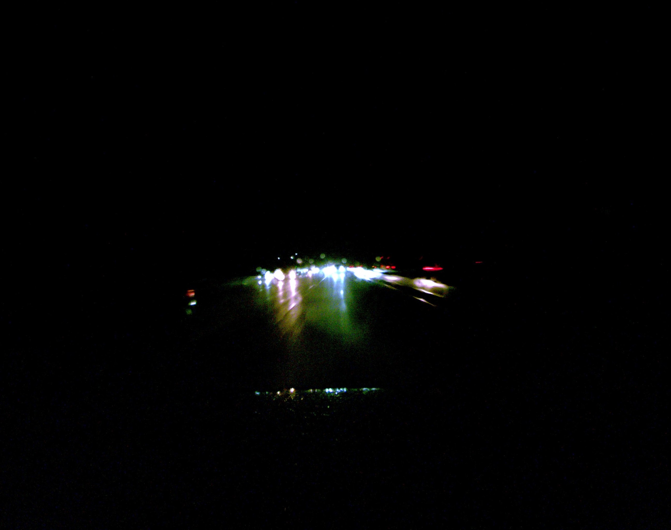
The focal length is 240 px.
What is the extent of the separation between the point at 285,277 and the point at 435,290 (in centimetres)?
2889

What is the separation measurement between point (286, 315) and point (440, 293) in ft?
17.2

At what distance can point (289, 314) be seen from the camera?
8.53 m

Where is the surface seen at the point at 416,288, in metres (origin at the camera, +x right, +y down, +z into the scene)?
(3.45, 0.91, 10.16)

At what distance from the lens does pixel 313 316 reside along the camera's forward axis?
7.76 meters

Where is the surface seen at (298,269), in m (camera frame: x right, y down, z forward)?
(-6.17, 0.21, 38.24)

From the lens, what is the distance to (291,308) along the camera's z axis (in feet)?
31.5

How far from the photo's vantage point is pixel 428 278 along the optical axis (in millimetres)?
13553

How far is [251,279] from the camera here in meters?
48.4

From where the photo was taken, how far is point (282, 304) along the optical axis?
1086 centimetres

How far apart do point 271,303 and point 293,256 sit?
2509 centimetres

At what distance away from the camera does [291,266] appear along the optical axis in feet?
115

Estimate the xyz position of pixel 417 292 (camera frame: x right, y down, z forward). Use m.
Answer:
(3.48, 1.07, 10.18)

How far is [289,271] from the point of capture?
115 feet

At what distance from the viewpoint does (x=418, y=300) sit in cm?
948

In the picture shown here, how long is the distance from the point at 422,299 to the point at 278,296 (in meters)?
8.07
